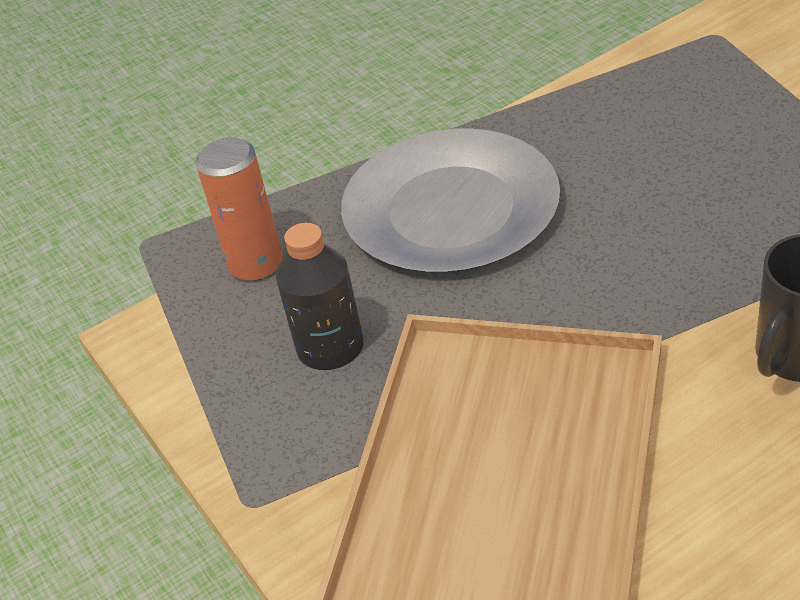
### For this image, determine the depth of the can at (239, 208).
1089 millimetres

### what depth is the bottle at (318, 300) at
1004 millimetres

### From the camera, how far is the spot at (243, 570)?
950 millimetres

